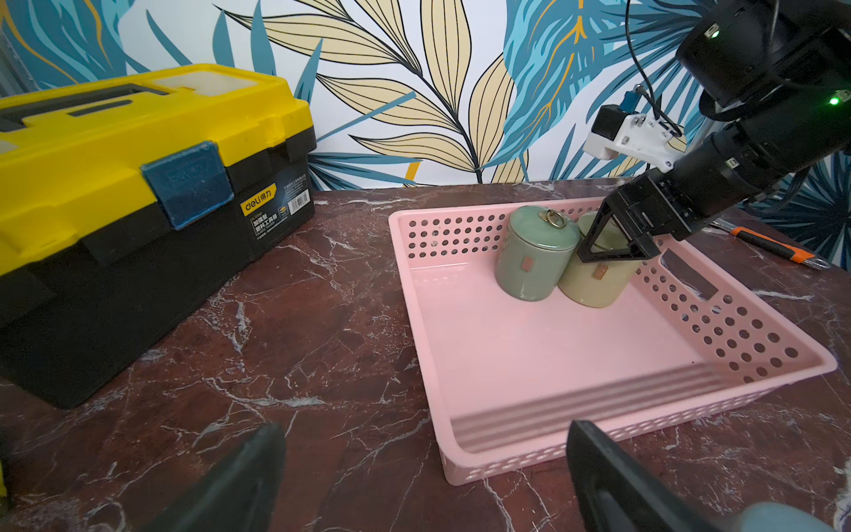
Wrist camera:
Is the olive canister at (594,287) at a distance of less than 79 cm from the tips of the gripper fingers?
yes
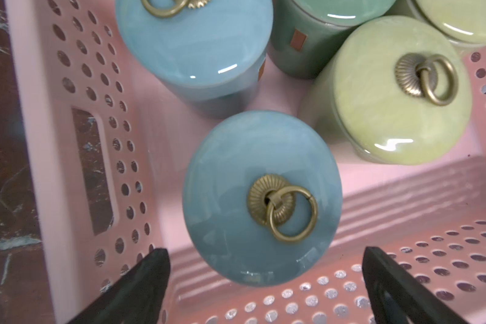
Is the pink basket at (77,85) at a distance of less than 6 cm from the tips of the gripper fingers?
no
